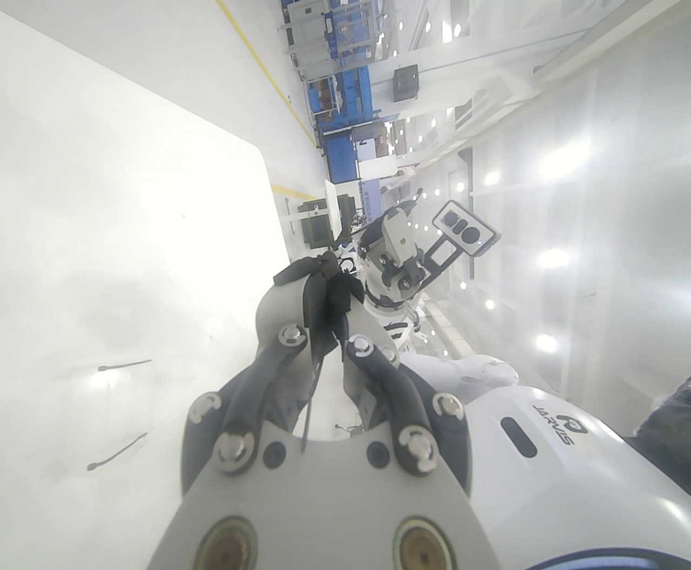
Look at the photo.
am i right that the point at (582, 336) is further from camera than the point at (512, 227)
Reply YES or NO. NO
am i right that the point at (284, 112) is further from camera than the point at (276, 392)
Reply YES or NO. YES
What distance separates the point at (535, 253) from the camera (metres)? 4.47 meters
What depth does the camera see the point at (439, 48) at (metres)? 4.33 meters
